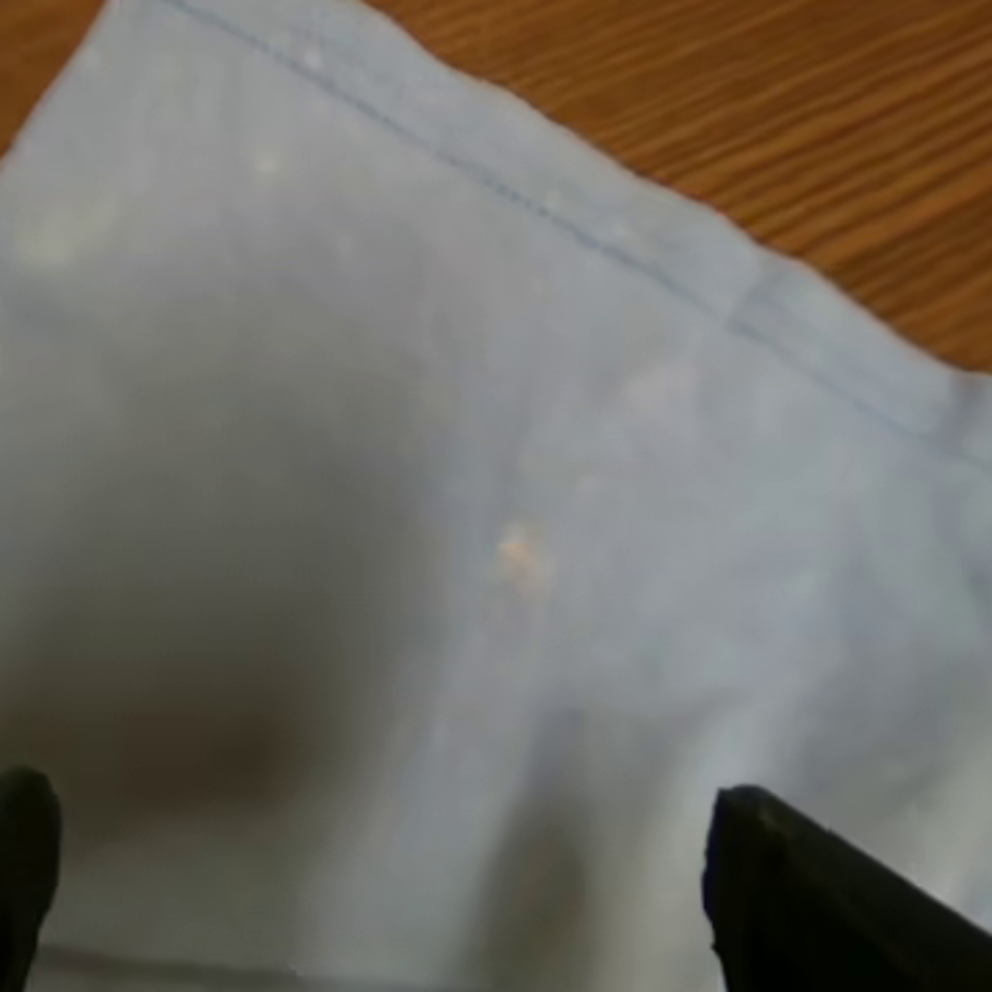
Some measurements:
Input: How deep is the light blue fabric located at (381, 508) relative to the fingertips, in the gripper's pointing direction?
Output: Something like 6.0 centimeters.
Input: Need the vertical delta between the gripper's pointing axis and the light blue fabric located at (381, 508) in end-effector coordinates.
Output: Looks like 0.7 centimeters up.
